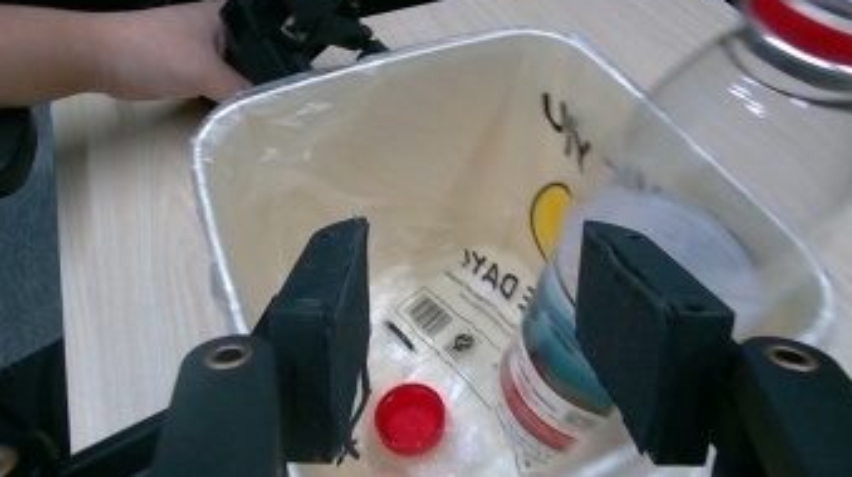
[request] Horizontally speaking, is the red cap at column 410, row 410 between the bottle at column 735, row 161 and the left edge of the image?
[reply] yes
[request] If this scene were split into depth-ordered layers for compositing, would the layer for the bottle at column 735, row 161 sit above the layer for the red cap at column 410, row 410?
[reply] yes
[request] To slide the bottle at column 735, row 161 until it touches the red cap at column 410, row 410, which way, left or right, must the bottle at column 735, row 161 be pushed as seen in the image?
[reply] left
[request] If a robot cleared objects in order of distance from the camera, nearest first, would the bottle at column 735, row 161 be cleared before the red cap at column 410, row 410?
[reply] yes
